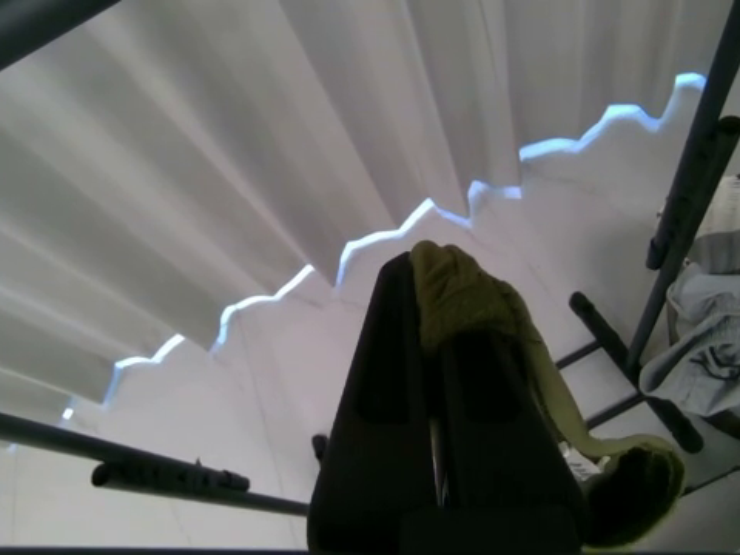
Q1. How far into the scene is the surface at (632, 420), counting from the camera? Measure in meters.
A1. About 1.047 m.

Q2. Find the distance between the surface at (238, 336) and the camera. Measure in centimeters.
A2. The camera is 147.3 cm from the surface at (238, 336).

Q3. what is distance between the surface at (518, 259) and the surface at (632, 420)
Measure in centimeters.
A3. Best guess: 46.9 cm.

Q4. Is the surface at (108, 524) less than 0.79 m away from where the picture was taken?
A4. No.

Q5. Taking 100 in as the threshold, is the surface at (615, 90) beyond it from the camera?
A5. No.

